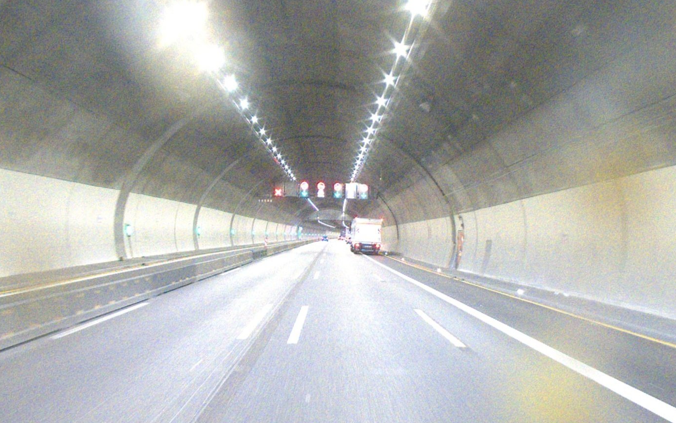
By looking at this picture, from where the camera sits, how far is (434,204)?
173 feet

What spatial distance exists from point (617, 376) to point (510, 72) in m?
13.8

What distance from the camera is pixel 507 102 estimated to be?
24.1 meters

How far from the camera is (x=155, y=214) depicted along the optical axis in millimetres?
43203

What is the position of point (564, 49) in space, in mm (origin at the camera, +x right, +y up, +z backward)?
(5054, 3455, -17789)

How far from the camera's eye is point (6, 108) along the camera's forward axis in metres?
21.1

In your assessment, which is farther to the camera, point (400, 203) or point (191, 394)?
point (400, 203)

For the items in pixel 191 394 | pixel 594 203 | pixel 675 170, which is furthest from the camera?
pixel 594 203

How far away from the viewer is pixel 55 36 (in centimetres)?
2021

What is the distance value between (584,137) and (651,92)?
4.85 m

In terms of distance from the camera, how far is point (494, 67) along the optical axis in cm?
2249

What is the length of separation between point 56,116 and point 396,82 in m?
12.9

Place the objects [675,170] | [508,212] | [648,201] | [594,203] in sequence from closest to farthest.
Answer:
[675,170], [648,201], [594,203], [508,212]

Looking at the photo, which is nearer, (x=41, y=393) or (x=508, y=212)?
(x=41, y=393)

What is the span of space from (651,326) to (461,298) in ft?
25.1

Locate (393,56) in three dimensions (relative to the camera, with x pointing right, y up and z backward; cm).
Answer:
(196, 517, -2799)

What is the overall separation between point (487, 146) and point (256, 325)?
60.0 ft

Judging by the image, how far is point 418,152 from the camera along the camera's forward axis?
144 ft

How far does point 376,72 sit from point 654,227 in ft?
51.4

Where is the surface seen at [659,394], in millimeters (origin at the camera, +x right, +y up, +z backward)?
(3335, -1807, -8138)

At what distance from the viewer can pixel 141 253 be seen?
130ft

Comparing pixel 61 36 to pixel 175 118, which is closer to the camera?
pixel 61 36

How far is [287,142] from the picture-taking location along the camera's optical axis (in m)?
58.1
